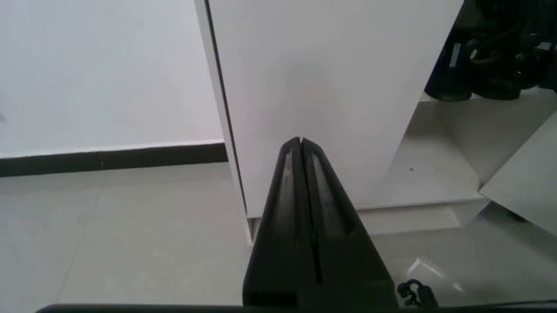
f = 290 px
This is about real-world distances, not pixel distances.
The Euclidean distance from the point at (416, 49) to the point at (217, 68) measures 0.19 meters.
The distance from the point at (93, 254) to the point at (512, 135) is 0.78 meters.
The point at (109, 73) and the point at (23, 15) are 0.13 meters apart.
From the viewpoint of this photo, the point at (23, 15) is 0.44 meters away.
